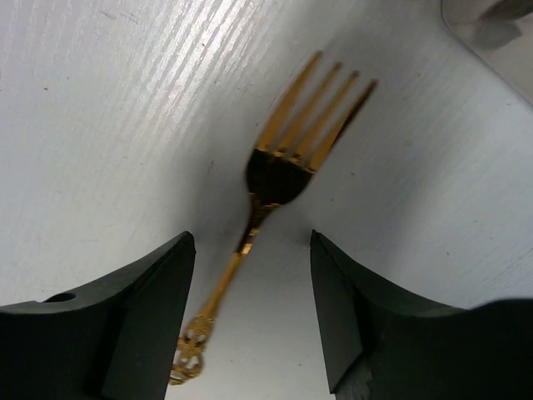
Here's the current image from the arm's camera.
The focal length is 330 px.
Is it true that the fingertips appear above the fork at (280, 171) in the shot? No.
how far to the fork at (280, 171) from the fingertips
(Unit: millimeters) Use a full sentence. The separation between the fingertips and the fork at (280, 171) measures 36mm.
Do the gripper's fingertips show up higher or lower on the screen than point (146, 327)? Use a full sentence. In the frame, the gripper's fingertips appear higher than point (146, 327).
